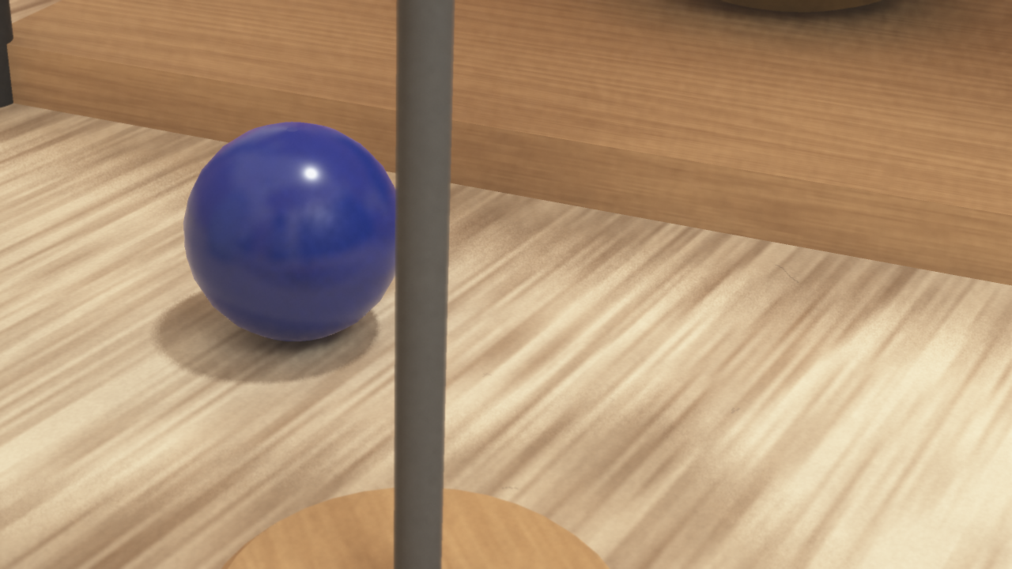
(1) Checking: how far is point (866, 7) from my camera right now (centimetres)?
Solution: 43.6 centimeters
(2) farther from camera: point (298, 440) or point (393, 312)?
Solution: point (393, 312)
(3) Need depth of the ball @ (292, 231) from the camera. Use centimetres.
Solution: 26.4 centimeters
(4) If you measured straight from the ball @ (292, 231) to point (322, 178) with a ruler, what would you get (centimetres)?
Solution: 1.1 centimeters
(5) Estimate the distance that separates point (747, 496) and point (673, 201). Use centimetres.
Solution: 10.3 centimeters
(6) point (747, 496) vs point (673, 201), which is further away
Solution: point (673, 201)
